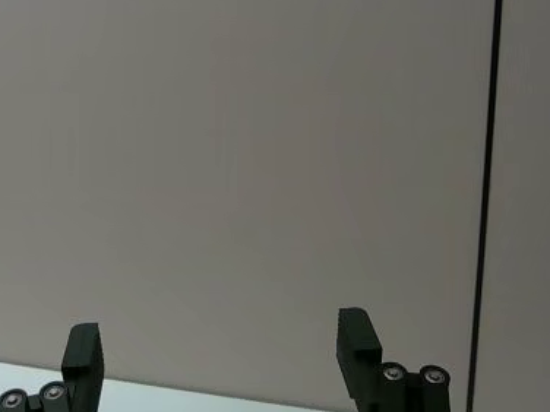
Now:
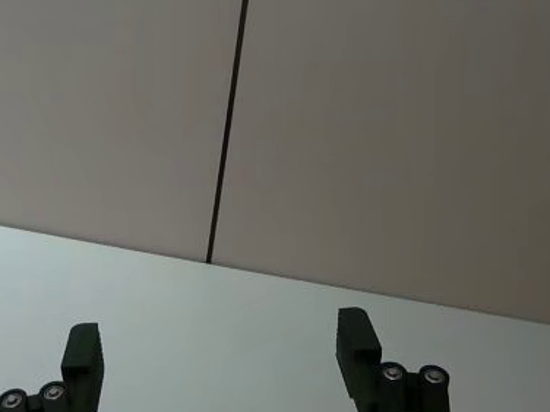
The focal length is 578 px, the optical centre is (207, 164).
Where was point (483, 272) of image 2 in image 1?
out of view
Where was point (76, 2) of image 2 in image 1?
[308, 163]
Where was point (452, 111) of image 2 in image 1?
out of view
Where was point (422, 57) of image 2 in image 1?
out of view
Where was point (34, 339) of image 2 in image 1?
out of view
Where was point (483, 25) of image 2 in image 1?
out of view
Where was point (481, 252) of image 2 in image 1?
out of view
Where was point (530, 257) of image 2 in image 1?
out of view
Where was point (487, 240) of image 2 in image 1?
out of view
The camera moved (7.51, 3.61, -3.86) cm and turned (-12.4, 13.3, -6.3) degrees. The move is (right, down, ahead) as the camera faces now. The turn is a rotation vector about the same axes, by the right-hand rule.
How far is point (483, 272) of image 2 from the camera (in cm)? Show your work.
In image 1: out of view, so can't triangulate
Estimated depth: about 45.0 cm
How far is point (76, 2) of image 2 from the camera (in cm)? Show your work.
In image 1: (308, 163)
Lens distortion: small
Corrected for the turn = (308, 163) rotated by (12.4, -13.3, 6.3) degrees = (180, 40)
Parallax in x = 180 - 76 = 104 px
Pixels from centre = 180 - 207 = -27 px
Depth = (focal length * move right - pixels from centre * move ahead) / parallax = (578 * 7.51 - (-27) * (-3.86)) / 104 = (4340.78 - 104.22) / 104 = 4236.56 / 104 = 40.7 cm
